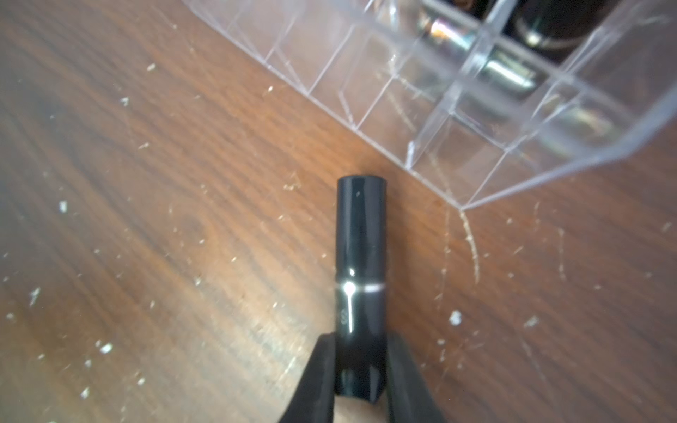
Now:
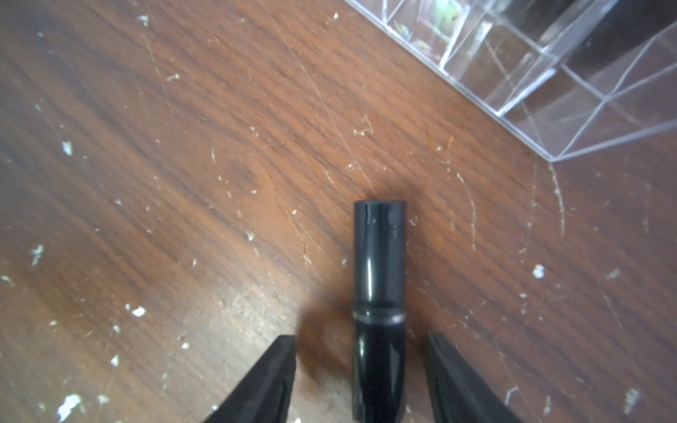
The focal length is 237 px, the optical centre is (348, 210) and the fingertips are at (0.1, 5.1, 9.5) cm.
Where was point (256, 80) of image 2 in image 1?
[207, 146]
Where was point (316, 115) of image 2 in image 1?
[253, 173]
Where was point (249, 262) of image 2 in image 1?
[196, 305]
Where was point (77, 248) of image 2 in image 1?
[63, 291]
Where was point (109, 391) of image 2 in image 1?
[78, 421]
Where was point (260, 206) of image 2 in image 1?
[206, 254]
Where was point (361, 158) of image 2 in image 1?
[290, 210]
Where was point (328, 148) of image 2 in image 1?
[263, 202]
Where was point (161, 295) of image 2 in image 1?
[124, 334]
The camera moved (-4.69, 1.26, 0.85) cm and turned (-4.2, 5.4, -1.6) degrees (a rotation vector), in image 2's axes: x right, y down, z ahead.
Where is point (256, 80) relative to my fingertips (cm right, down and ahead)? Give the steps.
Match in image 1: (207, 146)
Lens distortion: small
Without the rotation = (207, 146) rotated by (4.2, -5.4, 1.6) degrees = (173, 117)
Disparity in x = 173 - 256 = -83 px
Pixels from centre = 173 - 348 = -175 px
Depth = (focal length × move right - pixels from centre × move ahead) / disparity = (237 × (-4.69) - (-175) × 0.85) / (-83) = (-1111.53 - (-148.75)) / (-83) = -962.78 / (-83) = 11.6 cm
Right of the camera ≈ -4.5 cm
Down from the camera ≈ -6.0 cm
Offset = (right, down, depth) - fingertips = (-4.5, -6.0, 11.6) - (0.1, 5.1, 9.5) = (-4.6, -11.1, 2.1) cm
Would closing now pinch that exact spot? no
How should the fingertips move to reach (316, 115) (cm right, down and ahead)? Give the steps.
Match in image 1: (253, 173)
Lens distortion: small
Without the rotation = (253, 173) rotated by (4.2, -5.4, 1.6) degrees = (226, 150)
Disparity in x = 226 - 316 = -90 px
Pixels from centre = 226 - 348 = -122 px
Depth = (focal length × move right - pixels from centre × move ahead) / disparity = (237 × (-4.69) - (-122) × 0.85) / (-90) = (-1111.53 - (-103.7)) / (-90) = -1007.83 / (-90) = 11.2 cm
Right of the camera ≈ -1.5 cm
Down from the camera ≈ -4.2 cm
Offset = (right, down, depth) - fingertips = (-1.5, -4.2, 11.2) - (0.1, 5.1, 9.5) = (-1.6, -9.3, 1.7) cm
Would closing now pinch that exact spot? no
